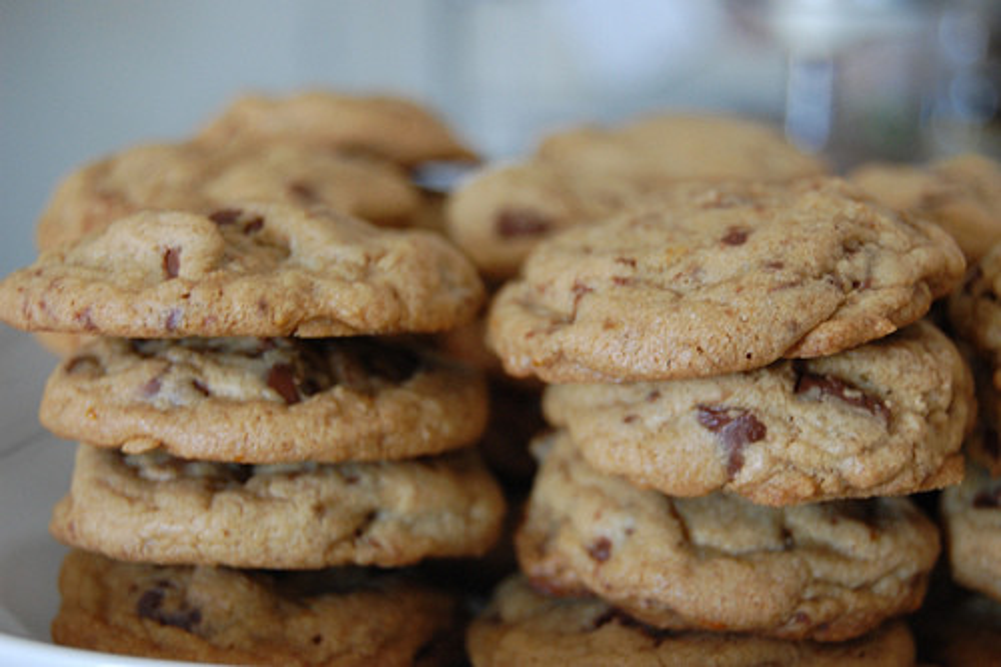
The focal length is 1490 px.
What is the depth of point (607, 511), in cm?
24.6
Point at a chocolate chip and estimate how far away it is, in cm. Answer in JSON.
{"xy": [839, 393], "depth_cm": 22.7}
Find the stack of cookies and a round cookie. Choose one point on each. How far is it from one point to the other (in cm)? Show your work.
Stack of cookies: pixel (729, 431), depth ~ 22.5 cm
Round cookie: pixel (717, 283), depth ~ 23.0 cm
Gap across the image ~ 2.3 cm
Depth gap = 23.0 - 22.5 = 0.5 cm
Distance = sqrt(gap across the image**2 + depth gap**2) = sqrt(2.3**2 + 0.5**2) = 2.4 cm
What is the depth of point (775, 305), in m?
0.219
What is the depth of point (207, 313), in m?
0.224
